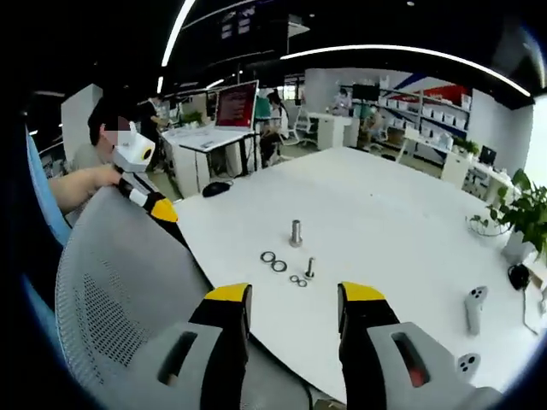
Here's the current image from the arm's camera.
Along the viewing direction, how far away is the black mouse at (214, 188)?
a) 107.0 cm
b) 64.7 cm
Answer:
b
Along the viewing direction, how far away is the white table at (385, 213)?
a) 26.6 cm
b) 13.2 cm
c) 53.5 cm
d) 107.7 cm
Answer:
c
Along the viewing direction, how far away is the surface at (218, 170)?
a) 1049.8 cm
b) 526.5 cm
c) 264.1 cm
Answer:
c
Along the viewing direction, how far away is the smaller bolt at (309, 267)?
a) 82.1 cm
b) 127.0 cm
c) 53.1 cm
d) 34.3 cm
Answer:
d
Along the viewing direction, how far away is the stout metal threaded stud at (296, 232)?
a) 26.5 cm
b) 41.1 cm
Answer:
b
